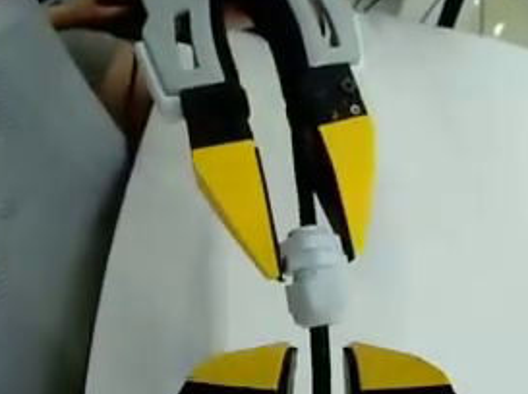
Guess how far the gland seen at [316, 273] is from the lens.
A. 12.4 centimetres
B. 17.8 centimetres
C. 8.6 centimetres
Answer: A
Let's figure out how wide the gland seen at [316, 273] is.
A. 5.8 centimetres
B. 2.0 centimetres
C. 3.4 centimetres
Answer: B
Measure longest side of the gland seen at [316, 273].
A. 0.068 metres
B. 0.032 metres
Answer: B
